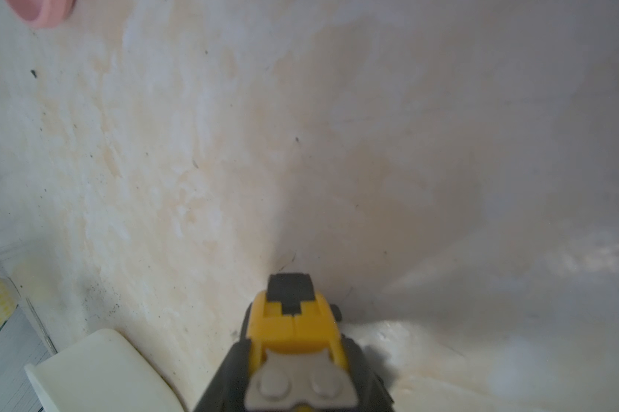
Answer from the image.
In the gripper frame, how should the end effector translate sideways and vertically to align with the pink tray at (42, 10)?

12.3 centimetres to the left / 11.3 centimetres up

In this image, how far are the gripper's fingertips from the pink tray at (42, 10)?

18.7 centimetres

